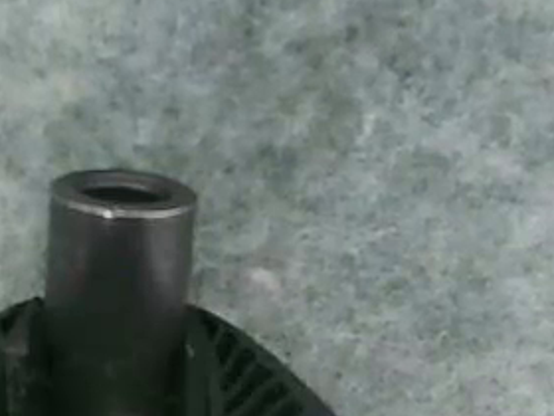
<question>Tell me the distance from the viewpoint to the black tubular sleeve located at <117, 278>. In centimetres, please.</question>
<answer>10.9 centimetres</answer>
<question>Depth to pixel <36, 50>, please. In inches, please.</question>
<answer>4.8 inches</answer>
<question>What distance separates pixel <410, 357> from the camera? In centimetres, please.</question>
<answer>13.9 centimetres</answer>
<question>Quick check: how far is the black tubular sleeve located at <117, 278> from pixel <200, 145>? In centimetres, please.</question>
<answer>2.7 centimetres</answer>
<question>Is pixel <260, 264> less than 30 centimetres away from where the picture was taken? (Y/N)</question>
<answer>Y</answer>
